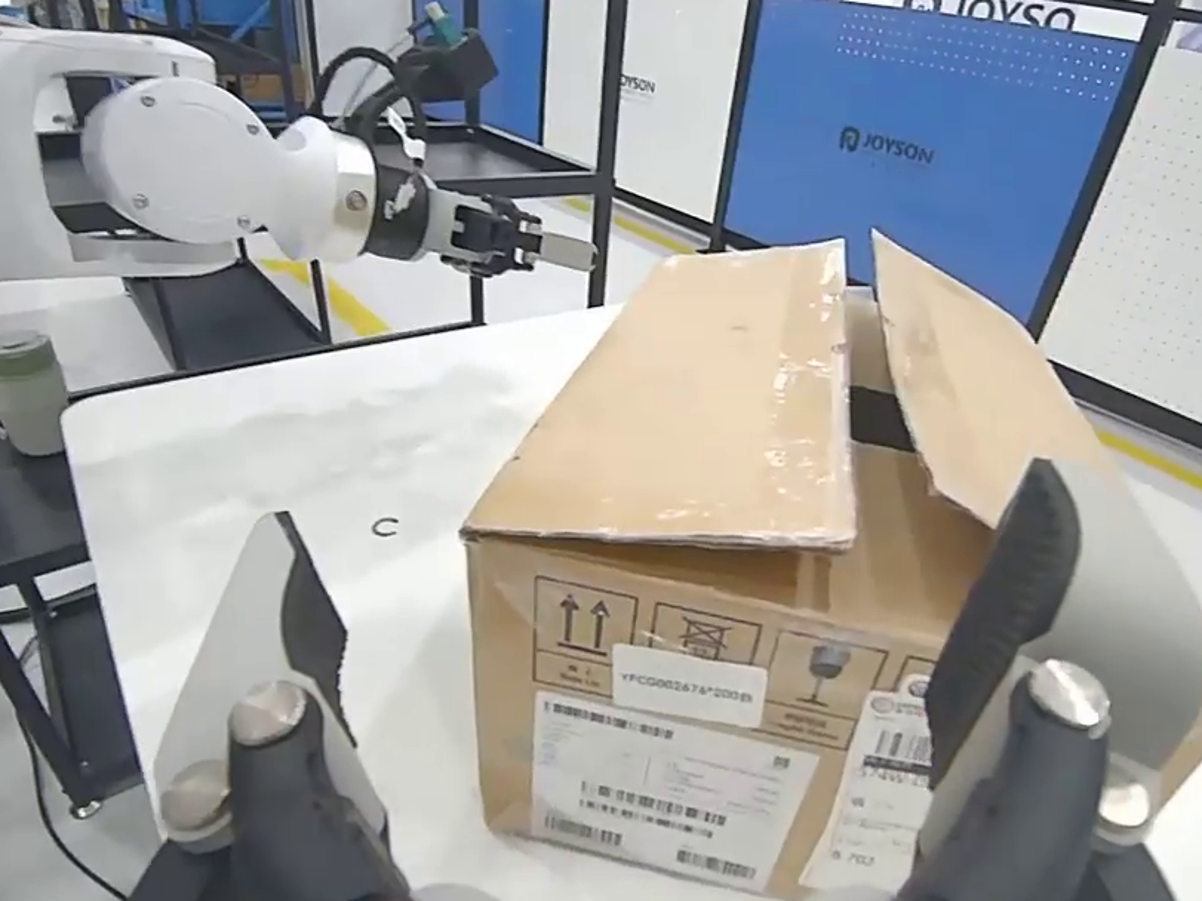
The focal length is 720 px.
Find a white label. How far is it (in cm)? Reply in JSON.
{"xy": [630, 784], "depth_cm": 26.8}
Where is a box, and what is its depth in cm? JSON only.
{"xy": [651, 578], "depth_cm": 21.5}
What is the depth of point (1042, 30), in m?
2.146
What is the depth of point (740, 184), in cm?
316.5
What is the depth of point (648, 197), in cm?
353.5
